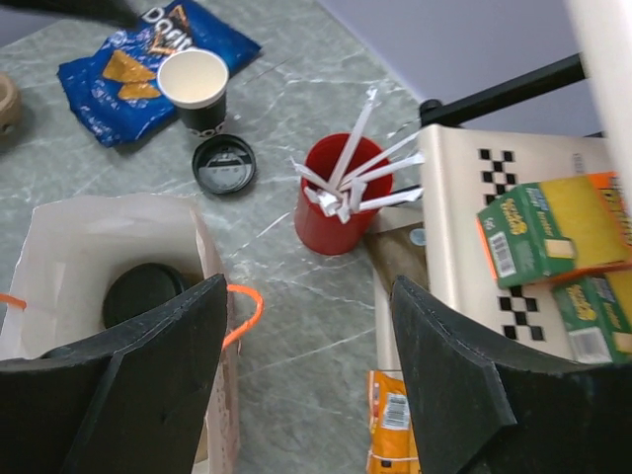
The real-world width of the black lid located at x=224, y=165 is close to 9.0 cm.
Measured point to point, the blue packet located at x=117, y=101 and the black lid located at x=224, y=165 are 18.9 cm apart.
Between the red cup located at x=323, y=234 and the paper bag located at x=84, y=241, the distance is 26.5 cm.
